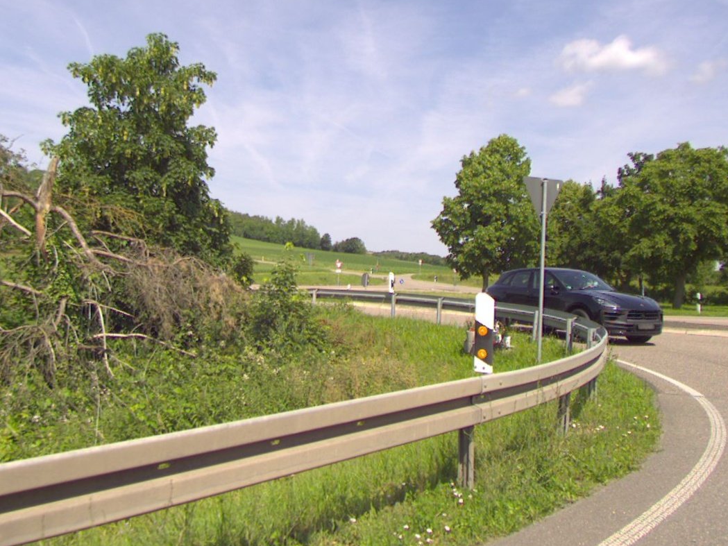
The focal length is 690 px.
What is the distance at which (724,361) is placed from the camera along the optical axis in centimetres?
1300

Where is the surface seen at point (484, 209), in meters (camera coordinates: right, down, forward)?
(9.20, -4.76, 55.71)

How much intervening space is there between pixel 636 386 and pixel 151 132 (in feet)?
38.9

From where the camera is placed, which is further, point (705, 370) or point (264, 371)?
point (705, 370)

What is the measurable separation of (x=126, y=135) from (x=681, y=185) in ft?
129

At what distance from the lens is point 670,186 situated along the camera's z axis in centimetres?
4709

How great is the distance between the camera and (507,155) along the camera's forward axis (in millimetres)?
59723

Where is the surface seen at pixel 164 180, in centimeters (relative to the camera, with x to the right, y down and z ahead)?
(-472, -210, 1578)

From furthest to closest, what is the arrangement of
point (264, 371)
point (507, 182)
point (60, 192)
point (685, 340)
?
1. point (507, 182)
2. point (685, 340)
3. point (60, 192)
4. point (264, 371)

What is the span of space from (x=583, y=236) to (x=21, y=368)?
52.7 m

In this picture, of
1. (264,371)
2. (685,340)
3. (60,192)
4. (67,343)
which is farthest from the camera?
(685,340)

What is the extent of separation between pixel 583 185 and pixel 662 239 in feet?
84.7

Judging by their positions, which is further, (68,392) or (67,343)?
(67,343)

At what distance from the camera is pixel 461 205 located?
57.1m

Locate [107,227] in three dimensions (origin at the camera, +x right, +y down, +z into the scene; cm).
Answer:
(-627, -108, 1614)

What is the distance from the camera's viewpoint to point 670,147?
4968 centimetres

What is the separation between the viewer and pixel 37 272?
12.9 m

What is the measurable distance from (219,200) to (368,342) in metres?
5.04

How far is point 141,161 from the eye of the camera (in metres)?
16.7

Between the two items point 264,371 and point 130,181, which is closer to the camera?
point 264,371

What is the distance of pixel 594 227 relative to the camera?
191 ft

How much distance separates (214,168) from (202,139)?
844mm

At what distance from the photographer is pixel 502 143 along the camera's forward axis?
2334 inches
